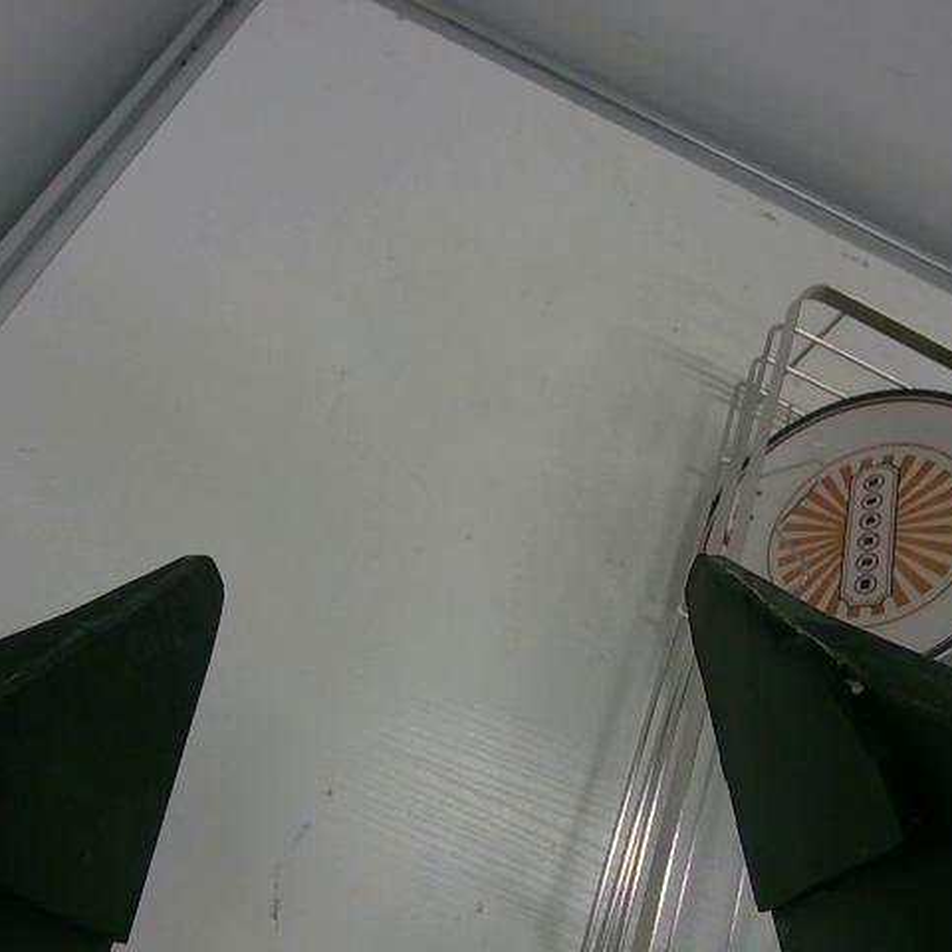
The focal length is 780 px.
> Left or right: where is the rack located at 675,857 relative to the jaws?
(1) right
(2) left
(1) right
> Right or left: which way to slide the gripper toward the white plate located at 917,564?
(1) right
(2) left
(1) right
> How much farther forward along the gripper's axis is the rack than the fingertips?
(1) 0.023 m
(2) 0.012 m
(1) 0.023 m
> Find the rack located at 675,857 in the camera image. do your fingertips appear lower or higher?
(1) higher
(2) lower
(1) higher
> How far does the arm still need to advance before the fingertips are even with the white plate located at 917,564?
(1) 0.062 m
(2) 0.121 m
(2) 0.121 m
